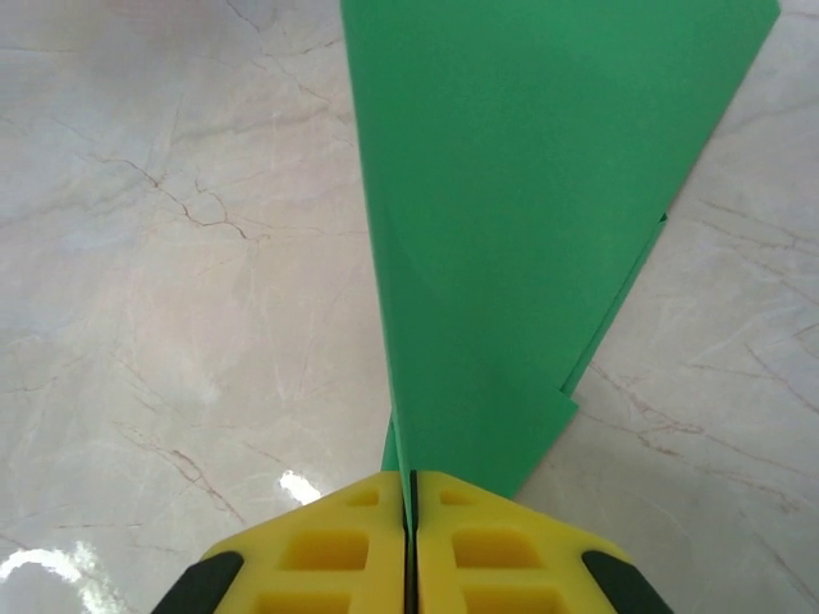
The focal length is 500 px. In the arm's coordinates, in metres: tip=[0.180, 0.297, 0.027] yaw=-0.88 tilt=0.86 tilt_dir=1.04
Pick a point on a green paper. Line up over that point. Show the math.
Green paper: at (532, 131)
Going straight down, the gripper lands at: (444, 496)
Offset right in the picture ~ 0.027 m
Offset up in the picture ~ 0.085 m
Picture right, in the arm's axes = (cos(yaw), sin(yaw)) = (cos(-0.88), sin(-0.88)) = (0.637, -0.771)
Picture up, in the arm's axes = (-sin(yaw), cos(yaw)) = (0.771, 0.637)
Move = offset right * picture right + offset up * picture up = 0.027 * (0.637, -0.771) + 0.085 * (0.771, 0.637) = (0.083, 0.033) m
Target = tip + move = (0.180, 0.297) + (0.083, 0.033) = (0.263, 0.330) m
Length of the move = sqrt(0.083**2 + 0.033**2) = 0.089 m
Lined up before moving (within 0.02 m)? 0.089 >= 0.02, so no
